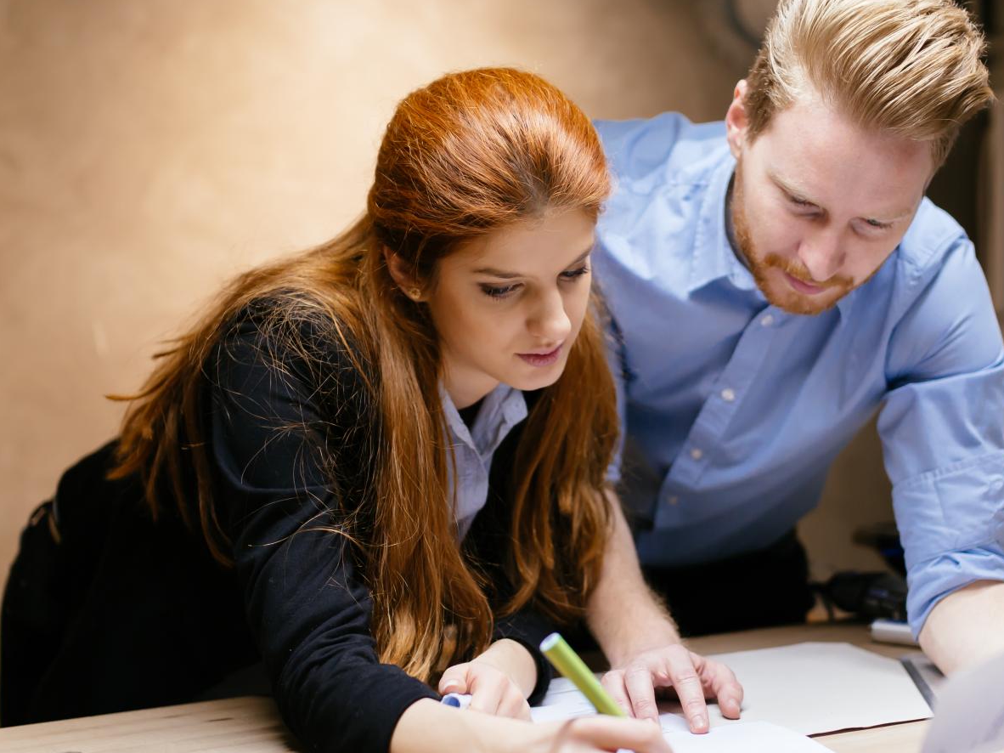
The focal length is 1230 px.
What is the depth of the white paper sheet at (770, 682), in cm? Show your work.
Endpoints: (538, 720), (906, 672)
True size ≈ 34.4 cm
Size in pixels = sqrt((906 - 538)^2 + (720 - 672)^2) = 371 px
Depth = focal length * true size / size in pixels = 1230 * 34.4 / 371 = 114.0 cm
